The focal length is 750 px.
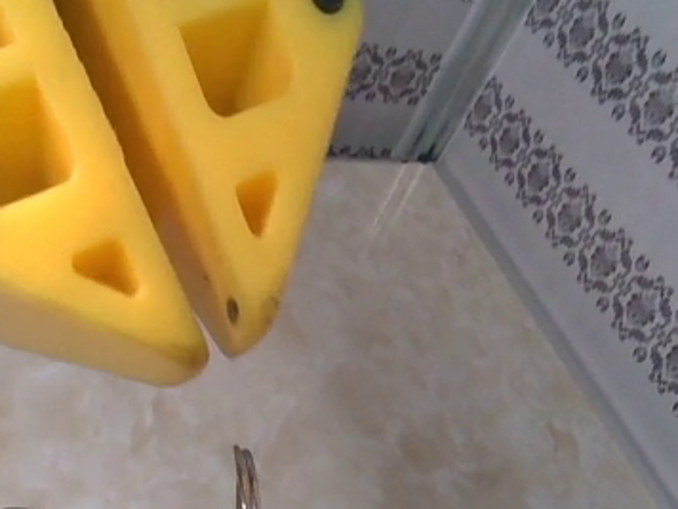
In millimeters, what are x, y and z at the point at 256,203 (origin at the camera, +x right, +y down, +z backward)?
(-9, -5, -79)

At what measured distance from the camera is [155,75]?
73 millimetres

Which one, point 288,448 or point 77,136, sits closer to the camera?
point 77,136

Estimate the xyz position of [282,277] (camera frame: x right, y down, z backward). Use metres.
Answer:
(-0.006, 0.002, -0.080)

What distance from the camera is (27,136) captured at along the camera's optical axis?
72 mm

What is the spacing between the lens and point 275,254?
0.256ft

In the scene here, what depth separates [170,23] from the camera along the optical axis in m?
0.07

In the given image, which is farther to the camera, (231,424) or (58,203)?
(231,424)

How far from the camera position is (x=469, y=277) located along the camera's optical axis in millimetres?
771

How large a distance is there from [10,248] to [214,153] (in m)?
0.02

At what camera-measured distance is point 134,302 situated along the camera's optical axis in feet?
0.23

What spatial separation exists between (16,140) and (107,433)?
458 mm

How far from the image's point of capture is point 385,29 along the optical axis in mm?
821

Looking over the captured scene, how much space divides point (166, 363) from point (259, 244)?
15 millimetres

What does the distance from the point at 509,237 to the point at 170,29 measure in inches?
31.43

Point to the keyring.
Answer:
(246, 496)

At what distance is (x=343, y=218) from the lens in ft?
2.51

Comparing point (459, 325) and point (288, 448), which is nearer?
point (288, 448)
